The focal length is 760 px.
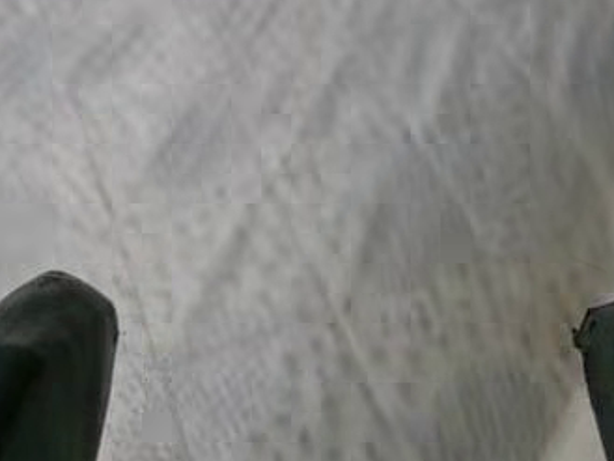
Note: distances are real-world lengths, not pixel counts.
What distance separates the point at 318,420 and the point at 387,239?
0.382ft

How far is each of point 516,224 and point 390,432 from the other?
5.83 inches

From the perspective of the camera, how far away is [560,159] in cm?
46.7

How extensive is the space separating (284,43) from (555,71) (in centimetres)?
18.2

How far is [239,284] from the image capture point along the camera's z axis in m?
0.417

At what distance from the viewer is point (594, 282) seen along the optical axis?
41.5 cm

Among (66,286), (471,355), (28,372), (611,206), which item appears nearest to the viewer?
(28,372)

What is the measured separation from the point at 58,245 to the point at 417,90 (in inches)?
9.70

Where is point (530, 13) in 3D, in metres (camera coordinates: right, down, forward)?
(0.157, -0.150, 0.547)

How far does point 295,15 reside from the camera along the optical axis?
0.554m

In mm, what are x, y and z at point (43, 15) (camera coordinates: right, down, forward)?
(-193, -156, 566)

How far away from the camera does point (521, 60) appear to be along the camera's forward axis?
20.42 inches

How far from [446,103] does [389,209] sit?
0.096 meters

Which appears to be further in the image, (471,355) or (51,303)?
(471,355)

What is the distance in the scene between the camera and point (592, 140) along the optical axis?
0.476 m

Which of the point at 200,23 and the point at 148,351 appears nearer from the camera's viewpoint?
the point at 148,351

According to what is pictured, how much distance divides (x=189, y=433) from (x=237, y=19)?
1.026 feet

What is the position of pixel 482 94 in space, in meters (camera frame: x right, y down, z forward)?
(0.113, -0.087, 0.500)

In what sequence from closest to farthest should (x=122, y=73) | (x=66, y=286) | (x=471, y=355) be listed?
(x=66, y=286), (x=471, y=355), (x=122, y=73)

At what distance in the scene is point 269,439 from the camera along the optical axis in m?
0.361

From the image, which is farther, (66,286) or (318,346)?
(318,346)

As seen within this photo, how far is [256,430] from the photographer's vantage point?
36.4cm

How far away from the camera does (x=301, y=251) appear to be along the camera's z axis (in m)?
0.429
